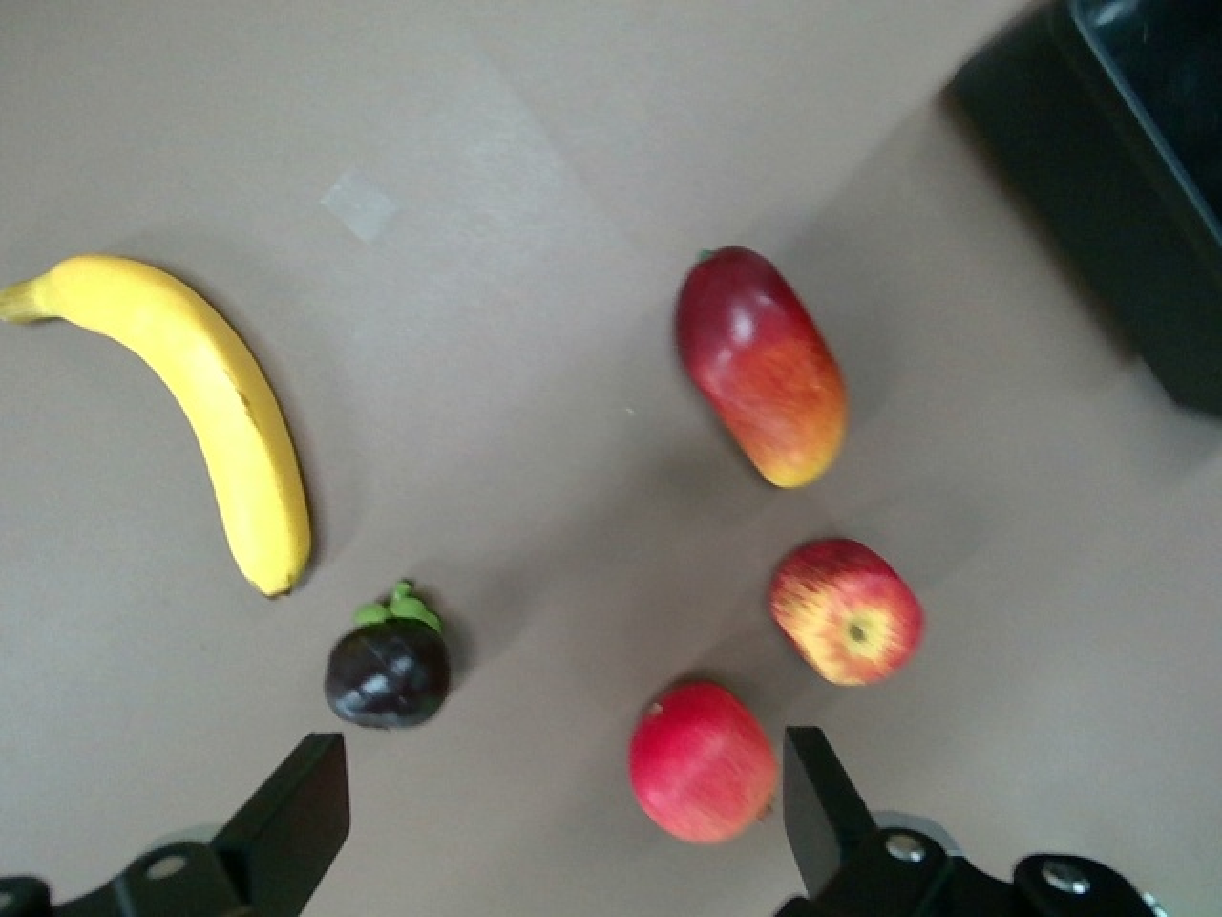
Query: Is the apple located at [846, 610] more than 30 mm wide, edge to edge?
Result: yes
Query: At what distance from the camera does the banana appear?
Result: ~327 mm
